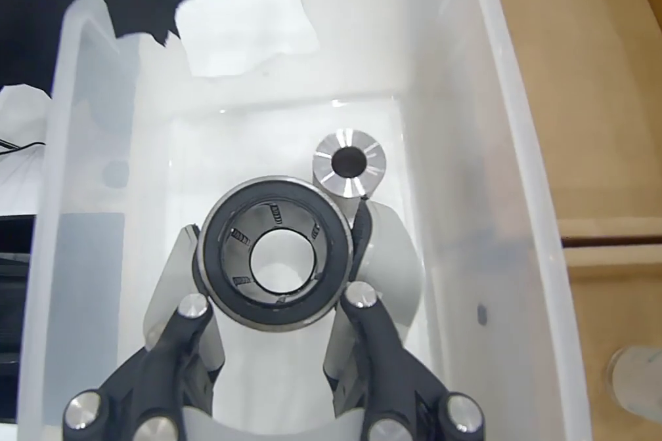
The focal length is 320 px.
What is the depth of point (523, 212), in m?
0.106
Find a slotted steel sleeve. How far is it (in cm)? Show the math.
Position in the image: (348, 171)
Edges: (315, 149), (375, 189)
Size in pixels = √((375 - 315)² + (189 - 149)²) = 72 px
Real size ≈ 3.7 cm
Depth = focal length × real size / size in pixels = 320 × 3.7 / 72 = 16.4 cm
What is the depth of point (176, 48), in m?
0.176
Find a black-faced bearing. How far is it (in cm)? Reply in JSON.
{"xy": [213, 261], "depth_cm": 10.4}
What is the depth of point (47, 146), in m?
0.131
